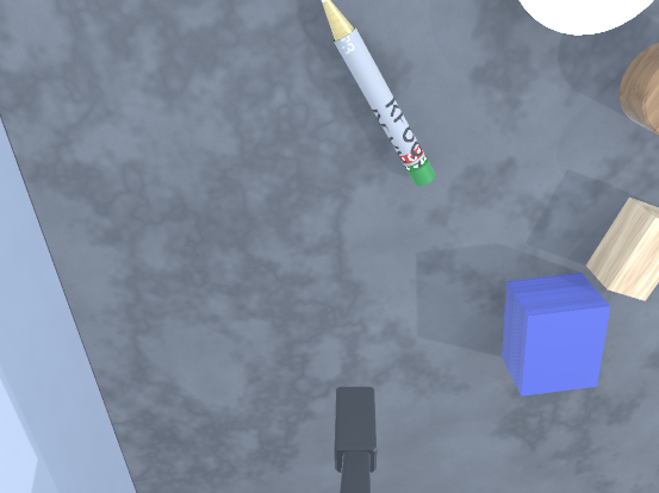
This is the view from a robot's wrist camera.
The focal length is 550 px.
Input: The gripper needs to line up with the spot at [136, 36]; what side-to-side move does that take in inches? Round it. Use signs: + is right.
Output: -6
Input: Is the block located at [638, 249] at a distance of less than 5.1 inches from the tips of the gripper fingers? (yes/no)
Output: no
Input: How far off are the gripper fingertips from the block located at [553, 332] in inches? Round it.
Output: 11
